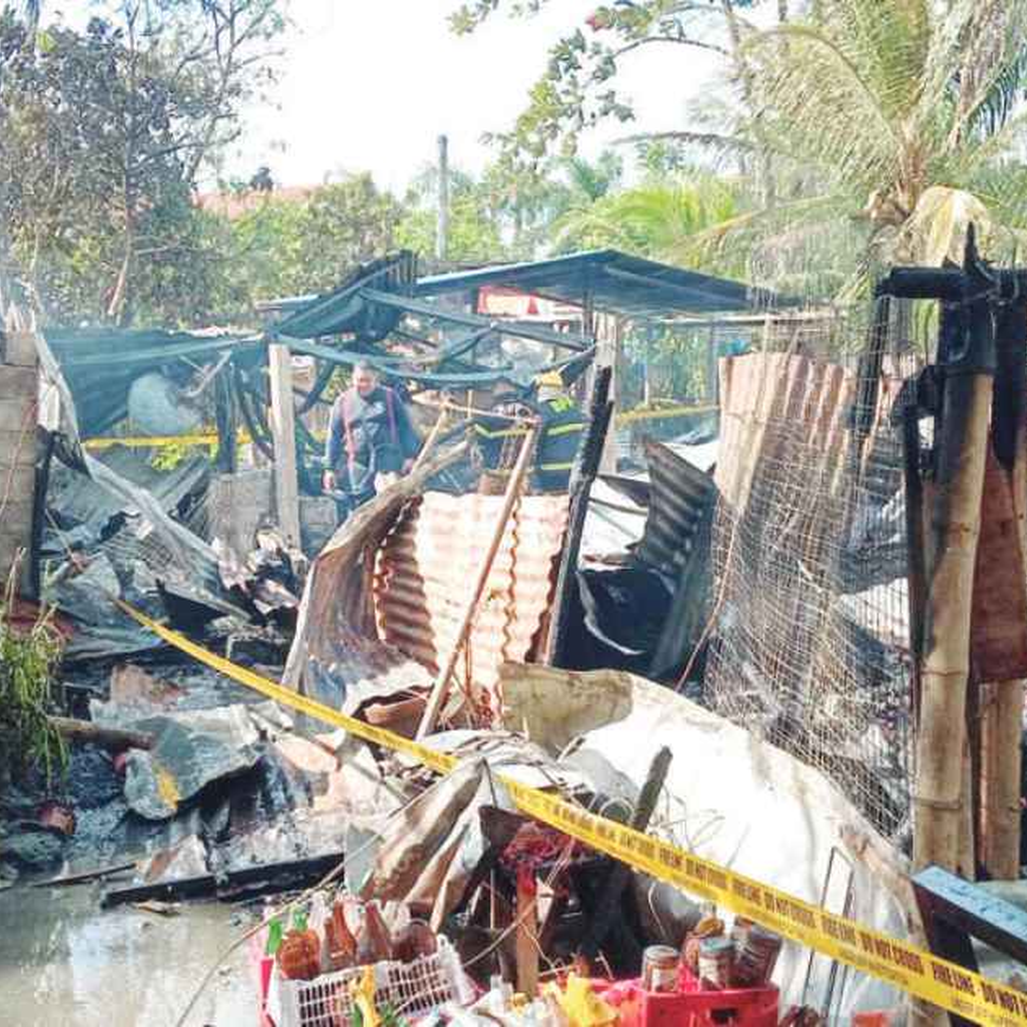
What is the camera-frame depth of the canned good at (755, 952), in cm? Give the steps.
Edge pixels: (745, 919), (745, 986)
True span across the view ≈ 16.7 cm
Apparent span = 986 - 919 = 67 px
Focal length ≈ 1430 px
Distance from the camera = focal length × true span / apparent span = 1430 × 16.7 / 67 = 356.4 cm
